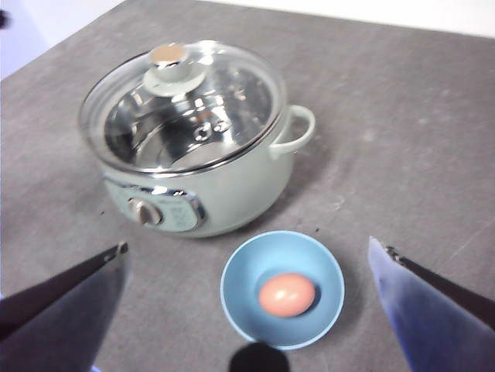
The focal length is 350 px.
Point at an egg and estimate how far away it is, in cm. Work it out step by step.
Position in the image: (287, 295)
Edges: (259, 295), (315, 295)
Apparent span = 315 - 259 = 56 px
Actual span ≈ 5.7 cm
Depth = focal length * actual span / apparent span = 350 * 5.7 / 56 = 35.6 cm
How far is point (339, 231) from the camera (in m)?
0.43
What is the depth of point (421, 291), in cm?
10.2
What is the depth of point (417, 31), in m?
0.70
